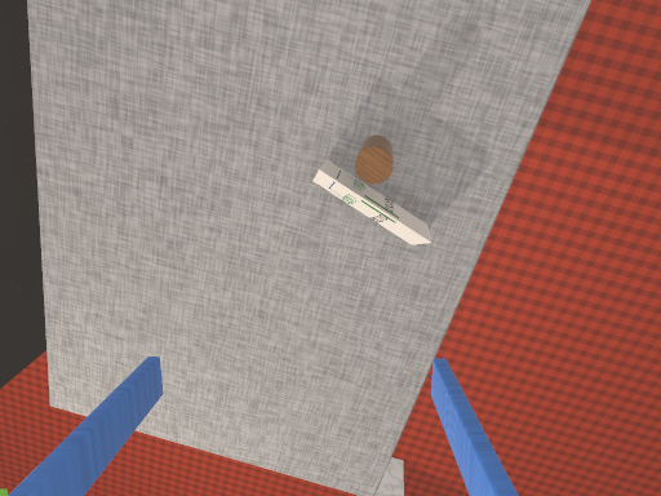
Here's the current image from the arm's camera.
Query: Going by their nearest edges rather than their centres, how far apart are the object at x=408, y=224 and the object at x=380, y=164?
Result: 0.019m
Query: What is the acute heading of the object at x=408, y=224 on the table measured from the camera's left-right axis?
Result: 32 deg
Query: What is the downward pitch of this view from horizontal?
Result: 65 deg
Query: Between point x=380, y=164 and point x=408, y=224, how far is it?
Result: 0.081m
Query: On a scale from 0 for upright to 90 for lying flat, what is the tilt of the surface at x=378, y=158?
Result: 90 deg
